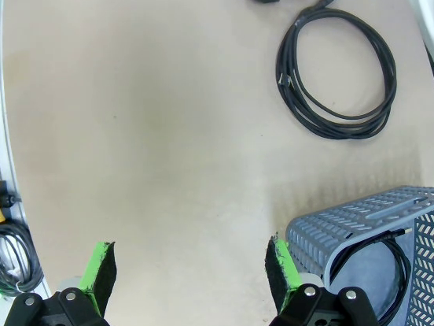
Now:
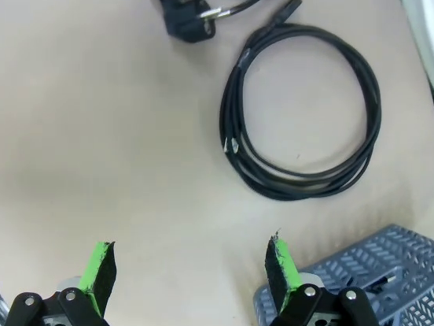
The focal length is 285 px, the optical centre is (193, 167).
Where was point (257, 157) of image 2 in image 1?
[306, 94]
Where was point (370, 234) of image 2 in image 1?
[387, 188]
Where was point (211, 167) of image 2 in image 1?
[266, 96]
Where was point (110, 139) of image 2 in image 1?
[187, 60]
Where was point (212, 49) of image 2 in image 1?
[275, 13]
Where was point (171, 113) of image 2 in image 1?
[239, 49]
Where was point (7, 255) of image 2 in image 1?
[49, 157]
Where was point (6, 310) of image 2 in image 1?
[5, 255]
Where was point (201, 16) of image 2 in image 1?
out of view
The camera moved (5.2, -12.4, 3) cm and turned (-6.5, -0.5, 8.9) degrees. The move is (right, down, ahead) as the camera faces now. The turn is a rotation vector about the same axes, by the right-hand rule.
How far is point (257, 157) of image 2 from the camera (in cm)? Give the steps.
In image 1: (306, 94)
Lens distortion: too large to triangulate
Depth: about 25.0 cm
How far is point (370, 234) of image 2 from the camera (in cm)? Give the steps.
In image 1: (387, 188)
Lens distortion: too large to triangulate
Depth: about 28.0 cm
